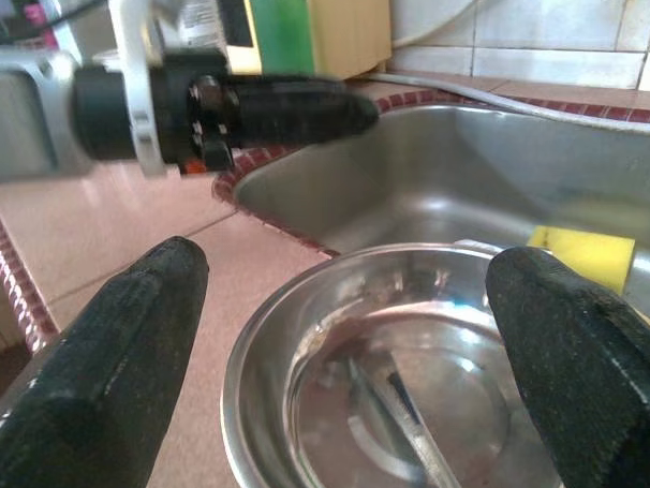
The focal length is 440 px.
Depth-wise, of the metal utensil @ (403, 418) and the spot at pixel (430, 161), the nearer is the metal utensil @ (403, 418).
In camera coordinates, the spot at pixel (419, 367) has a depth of one hundred ninety millimetres.
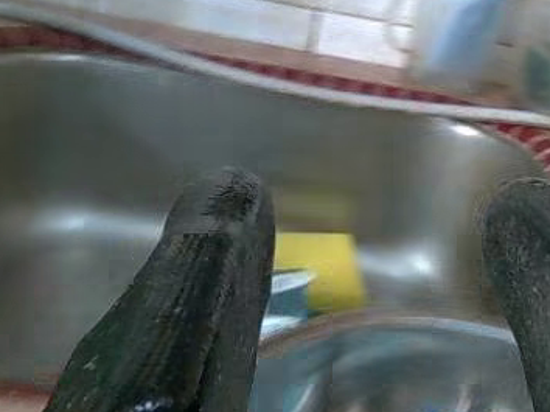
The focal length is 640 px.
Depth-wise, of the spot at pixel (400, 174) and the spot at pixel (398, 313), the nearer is the spot at pixel (398, 313).
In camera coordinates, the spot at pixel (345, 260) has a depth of four hundred seventy-three millimetres.
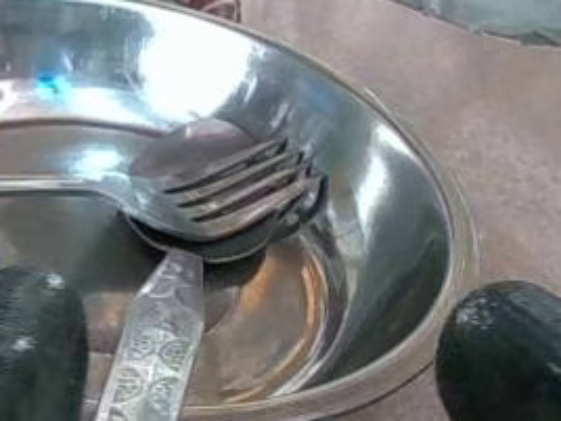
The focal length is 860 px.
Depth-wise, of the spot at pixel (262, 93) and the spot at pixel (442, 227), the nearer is the spot at pixel (442, 227).
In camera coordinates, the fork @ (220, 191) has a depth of one hundred ninety-eight millimetres.
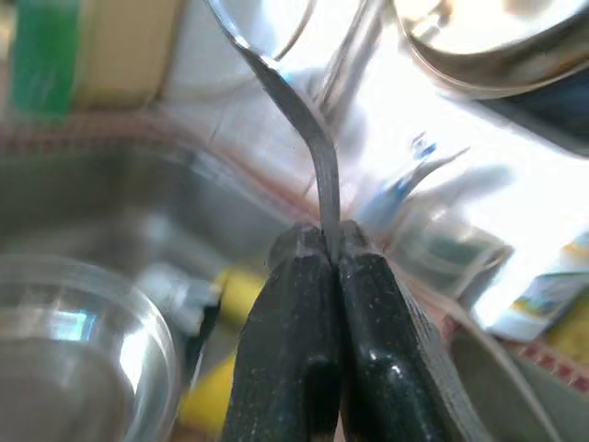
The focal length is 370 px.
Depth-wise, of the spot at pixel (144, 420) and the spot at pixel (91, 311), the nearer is the spot at pixel (144, 420).
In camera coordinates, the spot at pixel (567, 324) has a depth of four hundred fifty-five millimetres.
